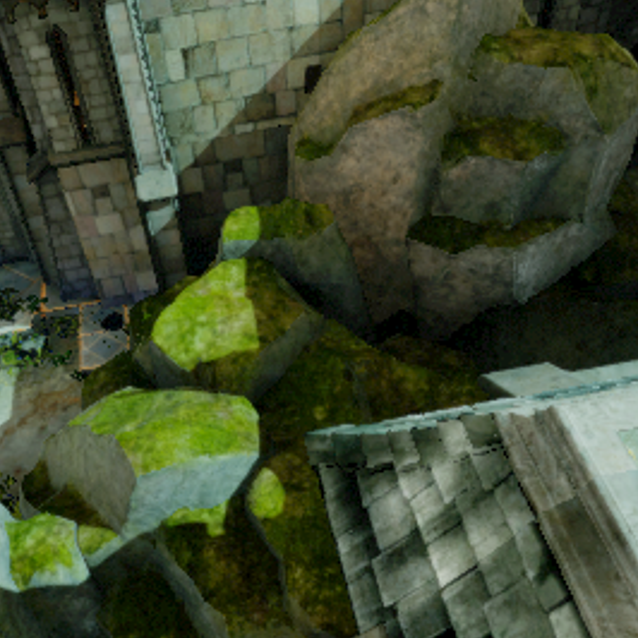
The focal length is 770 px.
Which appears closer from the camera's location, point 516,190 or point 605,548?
point 605,548

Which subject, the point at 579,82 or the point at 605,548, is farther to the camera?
the point at 579,82

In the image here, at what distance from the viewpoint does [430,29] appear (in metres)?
13.4

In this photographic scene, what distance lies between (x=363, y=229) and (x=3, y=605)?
30.0ft

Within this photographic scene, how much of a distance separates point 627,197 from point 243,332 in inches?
341

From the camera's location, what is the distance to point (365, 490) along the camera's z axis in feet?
19.8

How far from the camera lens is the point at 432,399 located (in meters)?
12.1

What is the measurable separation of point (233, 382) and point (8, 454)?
22.6 ft

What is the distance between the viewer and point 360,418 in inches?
463

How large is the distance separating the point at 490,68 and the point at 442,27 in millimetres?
1071

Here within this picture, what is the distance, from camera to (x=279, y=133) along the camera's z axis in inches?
660

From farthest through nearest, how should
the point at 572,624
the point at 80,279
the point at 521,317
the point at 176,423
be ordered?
1. the point at 80,279
2. the point at 521,317
3. the point at 176,423
4. the point at 572,624

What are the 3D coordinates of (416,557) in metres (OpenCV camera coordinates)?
(0.67, 1.71, 5.43)

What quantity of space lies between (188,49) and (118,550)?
380 inches

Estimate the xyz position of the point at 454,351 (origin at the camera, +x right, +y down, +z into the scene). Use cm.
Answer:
(238, 65, 1428)

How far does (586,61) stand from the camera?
13.6m

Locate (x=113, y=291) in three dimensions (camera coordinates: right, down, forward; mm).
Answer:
(-5101, -626, 18550)

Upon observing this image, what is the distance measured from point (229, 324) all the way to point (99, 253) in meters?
6.68

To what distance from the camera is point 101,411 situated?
38.8ft

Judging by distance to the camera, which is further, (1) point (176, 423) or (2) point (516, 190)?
(2) point (516, 190)

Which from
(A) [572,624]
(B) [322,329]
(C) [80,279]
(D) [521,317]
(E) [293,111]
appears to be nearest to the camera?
(A) [572,624]

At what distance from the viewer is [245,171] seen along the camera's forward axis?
56.4 feet

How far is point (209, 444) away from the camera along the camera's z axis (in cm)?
1063
